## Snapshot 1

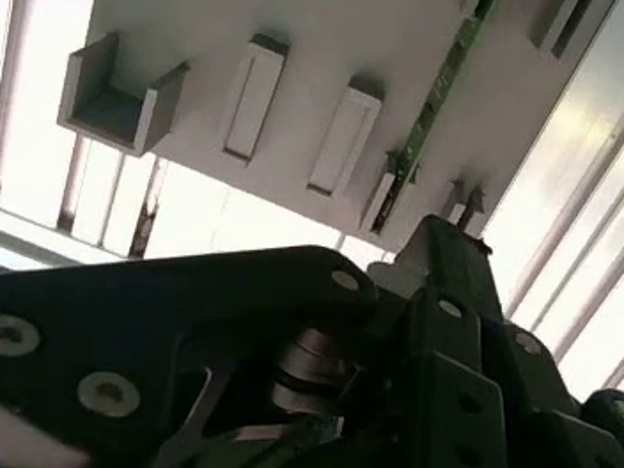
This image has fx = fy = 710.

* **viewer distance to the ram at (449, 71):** 12.6 inches
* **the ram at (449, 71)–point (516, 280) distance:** 4.8 inches
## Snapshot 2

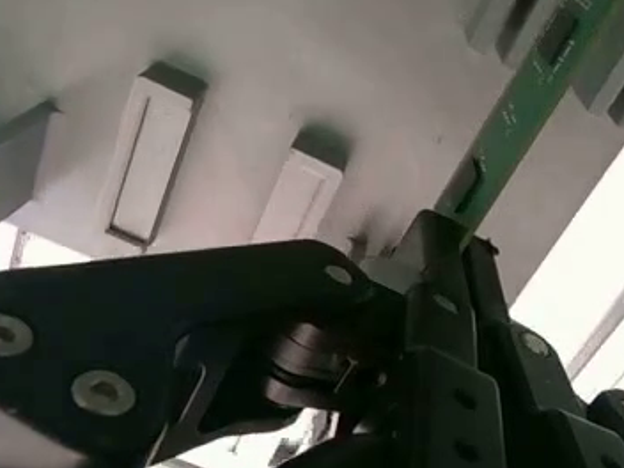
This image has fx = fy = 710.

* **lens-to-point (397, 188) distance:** 8.8 inches
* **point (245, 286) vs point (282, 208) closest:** point (245, 286)
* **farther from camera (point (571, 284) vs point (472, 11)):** point (571, 284)
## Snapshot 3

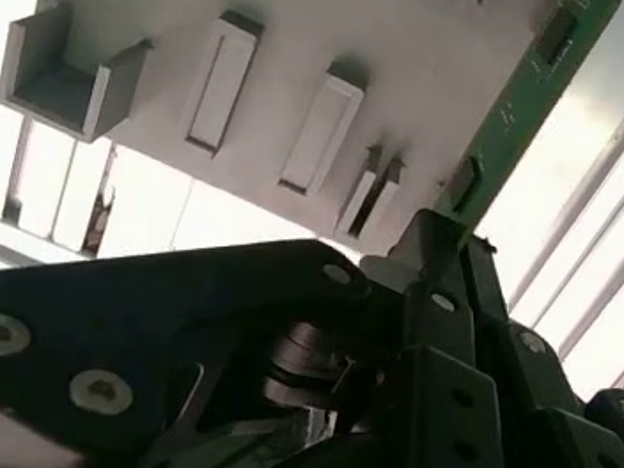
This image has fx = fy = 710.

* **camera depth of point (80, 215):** 14.1 inches
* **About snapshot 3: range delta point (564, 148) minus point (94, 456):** 9.2 inches
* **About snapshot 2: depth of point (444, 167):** 8.6 inches
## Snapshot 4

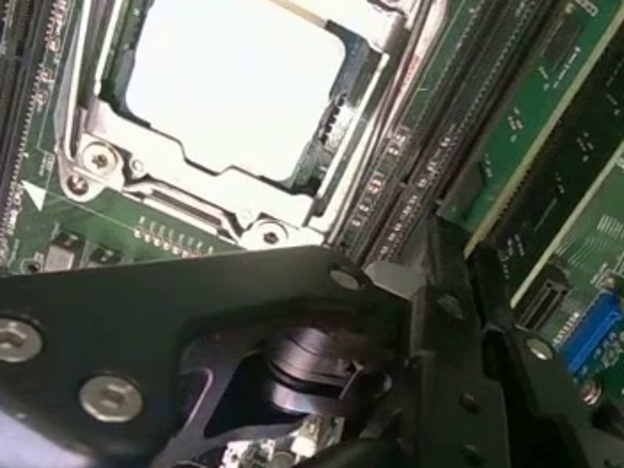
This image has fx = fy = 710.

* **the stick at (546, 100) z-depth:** 6.0 inches
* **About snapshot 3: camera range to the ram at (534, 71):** 6.8 inches
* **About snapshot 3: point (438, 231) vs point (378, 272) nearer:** point (378, 272)
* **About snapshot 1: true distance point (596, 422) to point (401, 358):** 1.5 inches
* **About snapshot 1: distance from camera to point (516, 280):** 14.6 inches
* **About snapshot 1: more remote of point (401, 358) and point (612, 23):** point (612, 23)
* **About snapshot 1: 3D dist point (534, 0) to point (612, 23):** 1.5 inches
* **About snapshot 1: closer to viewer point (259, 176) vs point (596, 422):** point (596, 422)
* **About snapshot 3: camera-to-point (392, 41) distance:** 11.4 inches
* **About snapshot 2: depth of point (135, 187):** 9.0 inches
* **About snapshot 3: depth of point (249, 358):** 4.4 inches
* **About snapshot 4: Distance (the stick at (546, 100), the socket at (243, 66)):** 2.7 inches
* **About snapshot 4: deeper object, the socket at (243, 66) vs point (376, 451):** the socket at (243, 66)
